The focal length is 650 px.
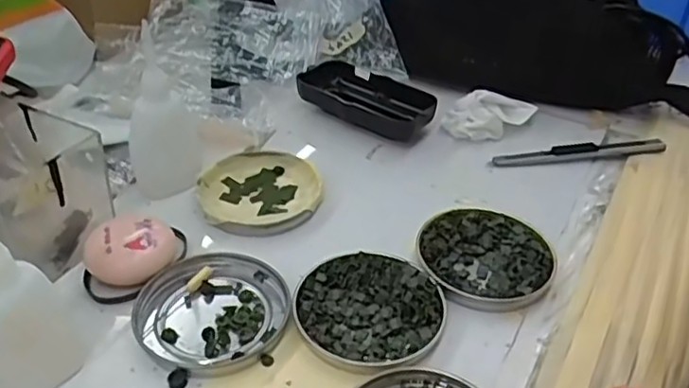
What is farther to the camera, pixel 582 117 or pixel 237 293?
pixel 582 117

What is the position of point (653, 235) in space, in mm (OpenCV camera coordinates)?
(189, 25, 397)

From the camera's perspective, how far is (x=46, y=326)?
0.298 meters

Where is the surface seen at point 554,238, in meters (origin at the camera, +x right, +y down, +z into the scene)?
(0.136, 0.029, 0.422)

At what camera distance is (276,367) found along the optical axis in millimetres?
323

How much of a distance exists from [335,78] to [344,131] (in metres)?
0.060

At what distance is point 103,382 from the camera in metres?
0.313

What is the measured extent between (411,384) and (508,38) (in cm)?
32.2

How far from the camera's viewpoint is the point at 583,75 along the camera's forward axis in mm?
547

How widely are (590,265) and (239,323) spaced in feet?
0.673

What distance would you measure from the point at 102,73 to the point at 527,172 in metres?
0.346

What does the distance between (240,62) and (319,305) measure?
26.2 centimetres

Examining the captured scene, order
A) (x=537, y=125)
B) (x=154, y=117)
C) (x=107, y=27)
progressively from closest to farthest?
1. (x=154, y=117)
2. (x=537, y=125)
3. (x=107, y=27)

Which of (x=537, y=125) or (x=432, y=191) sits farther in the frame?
(x=537, y=125)

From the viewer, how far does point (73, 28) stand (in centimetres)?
51.8

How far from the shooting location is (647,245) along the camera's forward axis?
390 mm

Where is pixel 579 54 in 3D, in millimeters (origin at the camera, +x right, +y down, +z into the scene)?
(189, -112, 524)

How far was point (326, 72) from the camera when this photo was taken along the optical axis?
21.12 inches

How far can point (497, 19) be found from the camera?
0.516 m

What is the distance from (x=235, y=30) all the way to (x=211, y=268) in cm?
25.7

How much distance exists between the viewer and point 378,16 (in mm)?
570

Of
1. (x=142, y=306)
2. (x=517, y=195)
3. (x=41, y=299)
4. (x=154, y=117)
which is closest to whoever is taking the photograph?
(x=41, y=299)

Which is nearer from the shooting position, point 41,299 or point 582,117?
point 41,299
